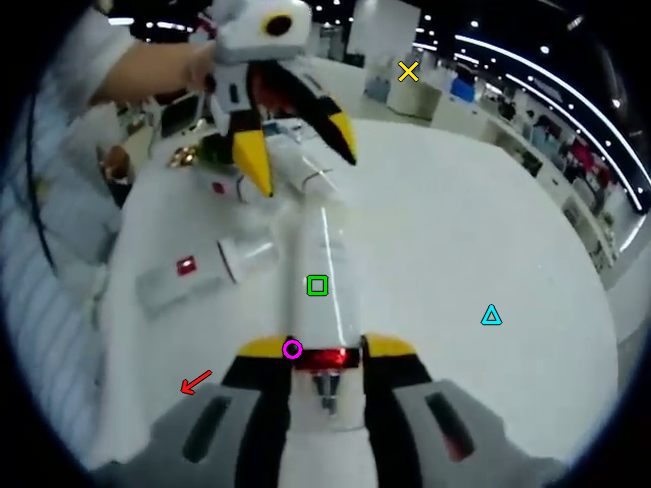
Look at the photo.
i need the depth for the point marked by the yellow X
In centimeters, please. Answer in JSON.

{"value_cm": 246.7}

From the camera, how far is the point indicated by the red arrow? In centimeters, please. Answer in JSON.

{"value_cm": 10.1}

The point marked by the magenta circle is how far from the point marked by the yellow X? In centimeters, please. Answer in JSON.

{"value_cm": 396.2}

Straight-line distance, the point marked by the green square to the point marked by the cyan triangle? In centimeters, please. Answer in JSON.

{"value_cm": 18.9}

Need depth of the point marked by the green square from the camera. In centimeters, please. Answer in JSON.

{"value_cm": 12.9}

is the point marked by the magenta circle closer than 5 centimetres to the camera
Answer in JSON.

{"value": false}

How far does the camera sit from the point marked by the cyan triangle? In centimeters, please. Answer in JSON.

{"value_cm": 16.4}

